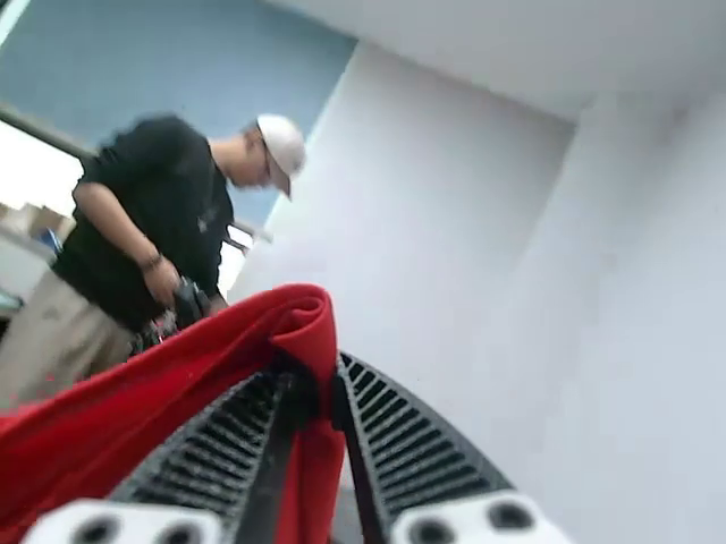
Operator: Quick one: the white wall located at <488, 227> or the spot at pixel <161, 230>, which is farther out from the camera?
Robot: the white wall located at <488, 227>
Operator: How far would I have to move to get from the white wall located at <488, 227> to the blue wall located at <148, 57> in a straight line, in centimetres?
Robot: 167.7 cm
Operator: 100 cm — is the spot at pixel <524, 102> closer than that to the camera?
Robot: nope
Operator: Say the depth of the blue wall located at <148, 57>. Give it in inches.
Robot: 90.6 in
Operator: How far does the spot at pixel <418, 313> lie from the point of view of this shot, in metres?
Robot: 2.105 m
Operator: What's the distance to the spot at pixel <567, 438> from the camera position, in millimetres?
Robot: 1646 mm
